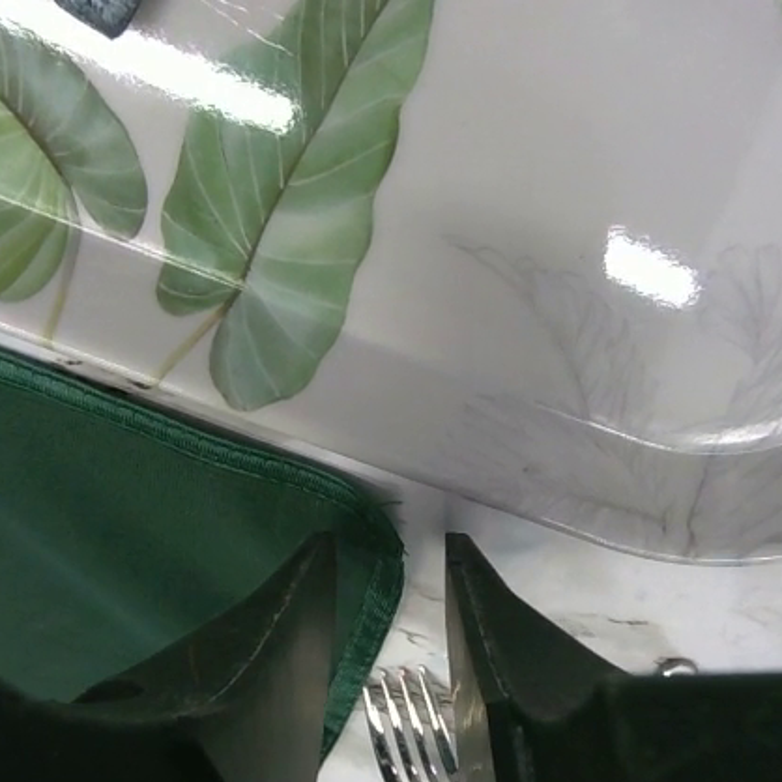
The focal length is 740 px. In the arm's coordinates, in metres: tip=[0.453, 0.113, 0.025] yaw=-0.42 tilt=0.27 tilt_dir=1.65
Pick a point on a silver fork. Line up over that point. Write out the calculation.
Silver fork: at (423, 781)
Where the gripper would land: (392, 533)
Offset right in the picture ≈ 0.007 m
Offset up in the picture ≈ -0.086 m
Picture right, in the arm's axes = (cos(yaw), sin(yaw)) = (cos(-0.42), sin(-0.42)) = (0.913, -0.408)
Picture up, in the arm's axes = (-sin(yaw), cos(yaw)) = (0.408, 0.913)
Move = offset right * picture right + offset up * picture up = 0.007 * (0.913, -0.408) + (-0.086) * (0.408, 0.913) = (-0.029, -0.081) m
Goal = tip + move = (0.453, 0.113) + (-0.029, -0.081) = (0.424, 0.032) m
Length of the move = sqrt((-0.029)^2 + (-0.081)^2) = 0.086 m
Lined up before the move (within 0.02 m)? 0.086 >= 0.02, so no
